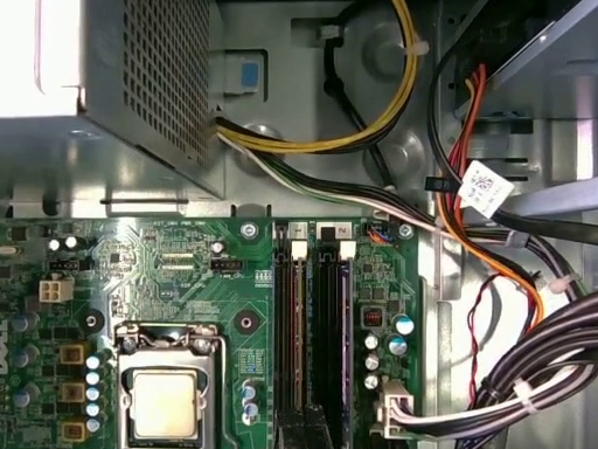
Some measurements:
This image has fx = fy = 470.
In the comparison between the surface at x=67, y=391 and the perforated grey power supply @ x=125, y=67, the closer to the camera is the perforated grey power supply @ x=125, y=67.
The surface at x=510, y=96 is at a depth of 19.2cm.
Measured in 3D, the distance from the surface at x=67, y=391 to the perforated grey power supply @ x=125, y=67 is 17.1cm.
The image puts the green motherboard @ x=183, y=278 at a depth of 21.6cm.
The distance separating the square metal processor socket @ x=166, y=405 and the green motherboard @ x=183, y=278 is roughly 5.9cm.
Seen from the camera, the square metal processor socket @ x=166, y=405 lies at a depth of 20.7cm.
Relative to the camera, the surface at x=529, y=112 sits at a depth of 21.5cm.
